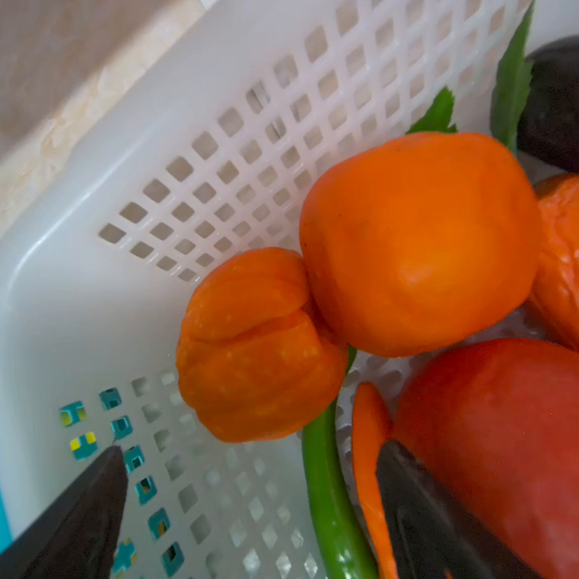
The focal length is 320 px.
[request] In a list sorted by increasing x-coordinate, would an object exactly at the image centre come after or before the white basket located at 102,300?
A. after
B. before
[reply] A.
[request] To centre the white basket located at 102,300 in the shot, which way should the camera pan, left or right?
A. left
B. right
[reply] A.
